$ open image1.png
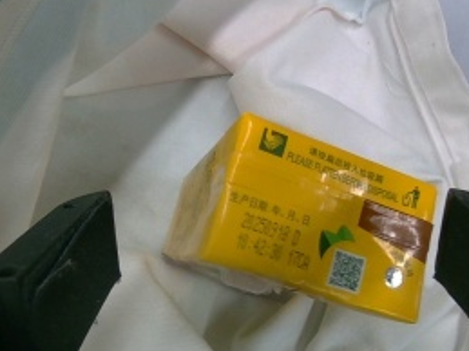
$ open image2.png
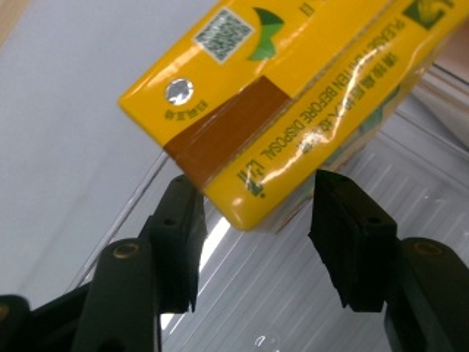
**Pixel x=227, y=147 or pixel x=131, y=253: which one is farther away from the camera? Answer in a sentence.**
Given pixel x=227, y=147 and pixel x=131, y=253, the farther one from the lens is pixel x=227, y=147.

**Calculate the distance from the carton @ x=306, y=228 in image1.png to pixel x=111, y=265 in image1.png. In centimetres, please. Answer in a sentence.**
Pixel x=111, y=265 in image1.png lies at a distance from the carton @ x=306, y=228 in image1.png of about 5.0 centimeters.

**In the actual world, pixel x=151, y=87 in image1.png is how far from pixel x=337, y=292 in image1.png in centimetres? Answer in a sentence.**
The 3D distance between pixel x=151, y=87 in image1.png and pixel x=337, y=292 in image1.png comes to 16.2 centimeters.

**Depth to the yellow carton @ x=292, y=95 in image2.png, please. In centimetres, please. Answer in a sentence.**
By my estimate, the yellow carton @ x=292, y=95 in image2.png is 9.2 centimeters from the camera.

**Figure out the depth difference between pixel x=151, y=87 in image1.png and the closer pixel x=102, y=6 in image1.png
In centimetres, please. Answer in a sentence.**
The additional distance from the camera to pixel x=151, y=87 in image1.png, beyond pixel x=102, y=6 in image1.png, is 7.5 centimeters.

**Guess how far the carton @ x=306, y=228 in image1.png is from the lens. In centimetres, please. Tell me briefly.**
The carton @ x=306, y=228 in image1.png sits 10.4 centimeters from the camera.

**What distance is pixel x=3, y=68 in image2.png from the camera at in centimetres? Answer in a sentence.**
From where the picture was taken, pixel x=3, y=68 in image2.png is about 20.7 centimeters away.

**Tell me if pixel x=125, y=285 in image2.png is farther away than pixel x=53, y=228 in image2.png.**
Nope

